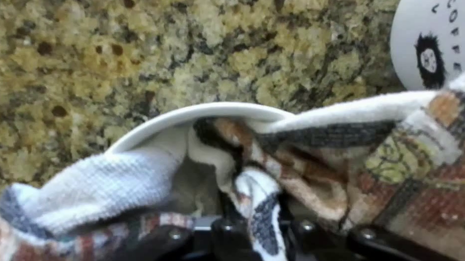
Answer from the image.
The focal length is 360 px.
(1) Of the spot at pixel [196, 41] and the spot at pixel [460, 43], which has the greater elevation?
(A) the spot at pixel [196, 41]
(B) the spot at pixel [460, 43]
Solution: B
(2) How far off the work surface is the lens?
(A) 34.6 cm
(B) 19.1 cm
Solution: B
